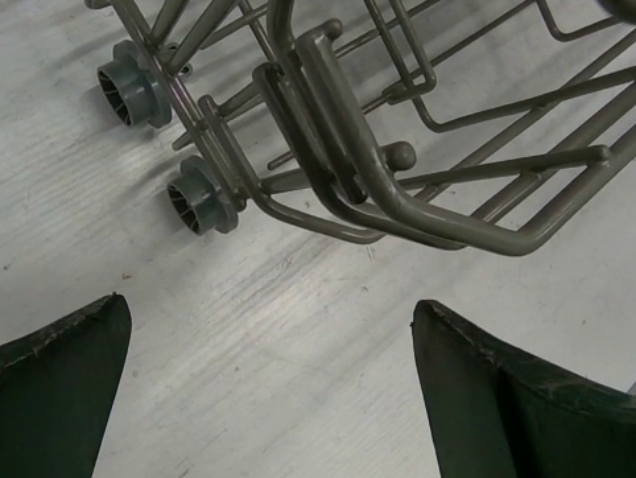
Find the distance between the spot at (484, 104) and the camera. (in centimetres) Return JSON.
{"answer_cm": 32.1}
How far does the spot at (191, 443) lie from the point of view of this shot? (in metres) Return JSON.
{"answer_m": 0.234}
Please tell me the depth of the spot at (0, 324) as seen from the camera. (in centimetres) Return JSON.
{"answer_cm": 20.0}
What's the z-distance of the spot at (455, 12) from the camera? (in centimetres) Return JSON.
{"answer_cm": 31.2}
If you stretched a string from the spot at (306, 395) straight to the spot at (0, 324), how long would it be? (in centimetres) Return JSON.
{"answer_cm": 14.5}
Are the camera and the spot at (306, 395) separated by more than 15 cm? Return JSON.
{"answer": true}
